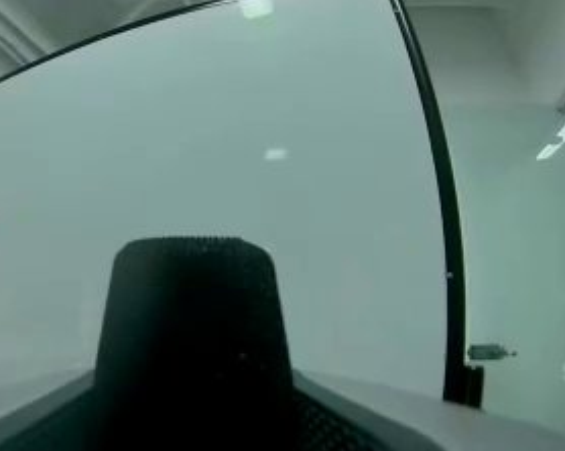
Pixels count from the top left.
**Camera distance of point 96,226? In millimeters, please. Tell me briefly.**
Looks like 375 mm.

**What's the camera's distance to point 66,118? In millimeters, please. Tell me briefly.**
Depth: 439 mm.

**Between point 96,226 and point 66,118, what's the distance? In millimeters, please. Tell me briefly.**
Around 243 mm.

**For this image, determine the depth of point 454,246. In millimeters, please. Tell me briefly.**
It's about 325 mm away.

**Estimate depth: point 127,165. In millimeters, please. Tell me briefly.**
It's roughly 395 mm from the lens.

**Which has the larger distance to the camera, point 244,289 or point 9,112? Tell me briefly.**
Point 9,112, by depth.

